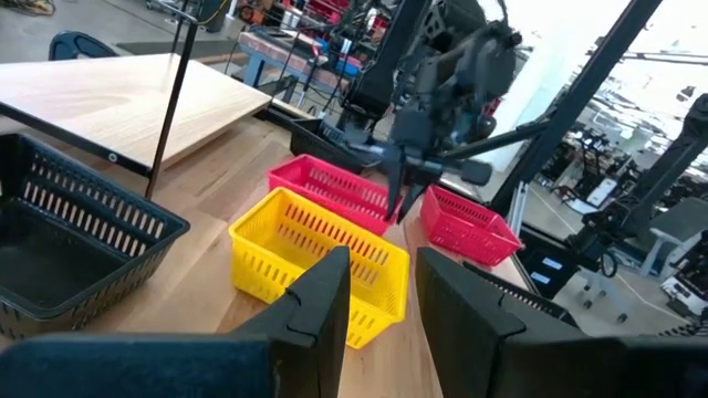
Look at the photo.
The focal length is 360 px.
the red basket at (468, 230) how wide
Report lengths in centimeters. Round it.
16 centimeters
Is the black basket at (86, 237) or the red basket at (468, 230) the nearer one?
the black basket
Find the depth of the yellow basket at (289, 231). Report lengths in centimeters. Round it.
38 centimeters
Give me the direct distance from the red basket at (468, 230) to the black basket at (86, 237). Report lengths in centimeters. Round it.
46 centimeters
